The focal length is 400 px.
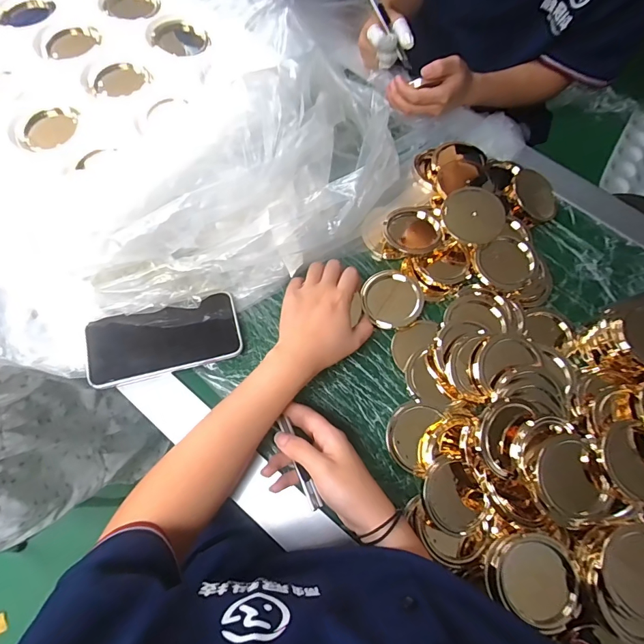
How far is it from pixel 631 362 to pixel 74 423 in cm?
86.9

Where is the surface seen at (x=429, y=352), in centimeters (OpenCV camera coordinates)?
(11.8, 3.3, 44.3)

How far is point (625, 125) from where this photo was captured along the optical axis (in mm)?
1531

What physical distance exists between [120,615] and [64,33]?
0.615 metres

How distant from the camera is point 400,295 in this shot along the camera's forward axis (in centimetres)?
49.3

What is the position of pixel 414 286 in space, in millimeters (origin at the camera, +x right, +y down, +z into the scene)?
(109, -41, 477)

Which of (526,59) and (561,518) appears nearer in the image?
(561,518)

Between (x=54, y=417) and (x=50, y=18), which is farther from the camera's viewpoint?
(x=54, y=417)

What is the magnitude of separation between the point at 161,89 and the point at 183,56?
57 millimetres

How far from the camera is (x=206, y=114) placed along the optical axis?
1.470 ft

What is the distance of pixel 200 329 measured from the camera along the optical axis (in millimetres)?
448

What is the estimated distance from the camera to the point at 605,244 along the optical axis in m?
0.517

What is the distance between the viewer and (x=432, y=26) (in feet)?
2.254

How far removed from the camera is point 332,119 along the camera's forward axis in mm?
464

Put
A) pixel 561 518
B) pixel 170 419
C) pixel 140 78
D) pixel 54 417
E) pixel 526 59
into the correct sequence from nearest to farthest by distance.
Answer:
pixel 561 518, pixel 170 419, pixel 140 78, pixel 526 59, pixel 54 417

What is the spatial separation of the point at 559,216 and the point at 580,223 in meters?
0.026

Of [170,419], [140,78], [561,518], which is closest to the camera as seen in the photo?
[561,518]

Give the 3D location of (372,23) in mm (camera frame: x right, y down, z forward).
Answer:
(71, -420, 569)

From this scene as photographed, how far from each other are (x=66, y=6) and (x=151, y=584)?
0.661 m

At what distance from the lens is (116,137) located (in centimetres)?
45.1

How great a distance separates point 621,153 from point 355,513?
1.759m

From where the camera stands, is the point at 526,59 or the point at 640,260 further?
the point at 526,59

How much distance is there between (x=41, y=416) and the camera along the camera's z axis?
671mm
